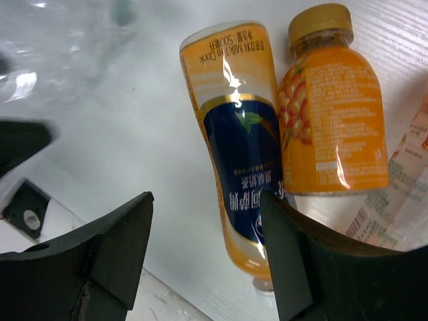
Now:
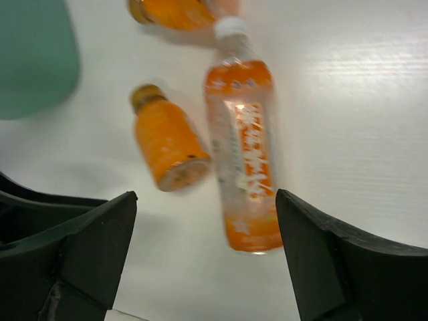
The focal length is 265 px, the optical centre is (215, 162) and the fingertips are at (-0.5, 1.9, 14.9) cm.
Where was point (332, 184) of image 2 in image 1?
out of view
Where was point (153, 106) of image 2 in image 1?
[341, 54]
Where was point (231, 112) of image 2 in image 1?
out of view
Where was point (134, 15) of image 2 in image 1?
out of view
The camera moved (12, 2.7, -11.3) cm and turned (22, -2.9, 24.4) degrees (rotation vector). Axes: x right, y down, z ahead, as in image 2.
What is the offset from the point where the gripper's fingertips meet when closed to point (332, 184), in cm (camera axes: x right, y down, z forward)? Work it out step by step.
Same point in image 1: out of view, so can't triangulate
Depth by eye ≈ 26.0 cm
Right of the camera = (x − centre x) × depth ÷ focal length = (332 − 215) × 26.0 ÷ 265 = 11.5 cm
Down from the camera = (y − centre y) × depth ÷ focal length = (184 − 162) × 26.0 ÷ 265 = 2.2 cm
From the fingertips = (right, down, depth) − fingertips = (11.5, 2.2, 26.0) − (-0.5, 1.9, 14.9) = (12.0, 0.3, 11.1) cm
If I closed now, would that point be between the fingertips? no
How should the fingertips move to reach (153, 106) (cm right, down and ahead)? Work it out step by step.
Same point in image 1: (341, 54)
Lens distortion: small
With the camera's turn undone = (341, 54) rotated by (-22, 2.9, -24.4) degrees = (312, 117)
Parallax in x = 312 − 153 = 159 px
Pixels from centre = 312 − 215 = 97 px
Depth = (focal length × move right − pixels from centre × move ahead) ÷ parallax = (265 × 12 − 97 × (-11.3)) ÷ 159 = (3180 − (-1096.1)) ÷ 159 = 4276.1 ÷ 159 = 26.9 cm
Right of the camera = (x − centre x) × depth ÷ focal length = (153 − 215) × 26.9 ÷ 265 = -6.3 cm
Down from the camera = (y − centre y) × depth ÷ focal length = (106 − 162) × 26.9 ÷ 265 = -5.7 cm
From the fingertips = (right, down, depth) − fingertips = (-6.3, -5.7, 26.9) − (-0.5, 1.9, 14.9) = (-5.8, -7.6, 12.0) cm
If I closed now, would that point be between the fingertips? no
